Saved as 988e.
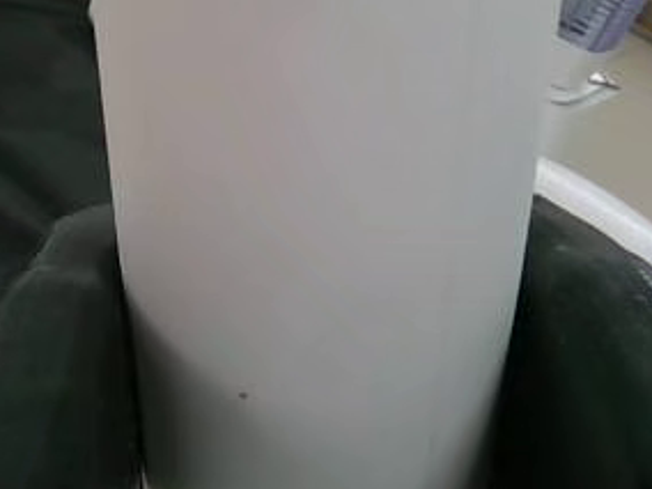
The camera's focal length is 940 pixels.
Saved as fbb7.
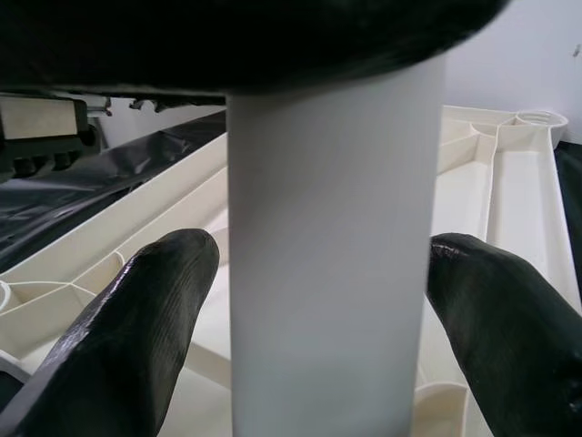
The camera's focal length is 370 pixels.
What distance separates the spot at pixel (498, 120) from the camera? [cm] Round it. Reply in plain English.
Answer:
43 cm, roughly.
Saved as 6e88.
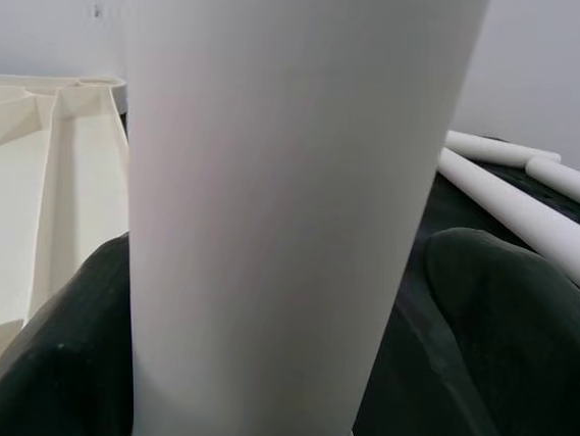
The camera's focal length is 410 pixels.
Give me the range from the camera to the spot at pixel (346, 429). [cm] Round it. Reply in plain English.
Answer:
About 7 cm from the camera.
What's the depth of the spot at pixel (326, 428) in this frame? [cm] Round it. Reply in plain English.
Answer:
It's about 6 cm away.
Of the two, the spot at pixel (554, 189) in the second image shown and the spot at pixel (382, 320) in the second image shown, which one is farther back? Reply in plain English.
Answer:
The spot at pixel (554, 189) in the second image shown is more distant.
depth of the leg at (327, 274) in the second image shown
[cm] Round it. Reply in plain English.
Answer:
Close to 6 cm.
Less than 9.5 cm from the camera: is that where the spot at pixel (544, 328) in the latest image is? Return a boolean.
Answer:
True
